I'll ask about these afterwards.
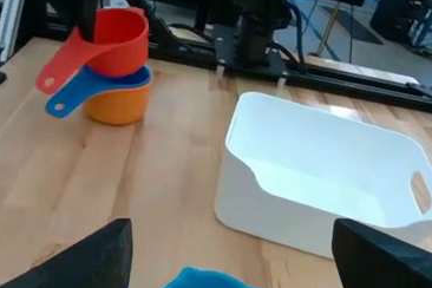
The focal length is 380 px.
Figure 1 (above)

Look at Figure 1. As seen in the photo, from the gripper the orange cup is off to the left.
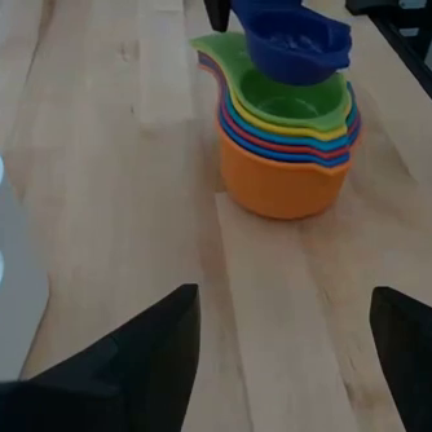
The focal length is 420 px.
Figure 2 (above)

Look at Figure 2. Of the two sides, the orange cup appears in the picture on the right.
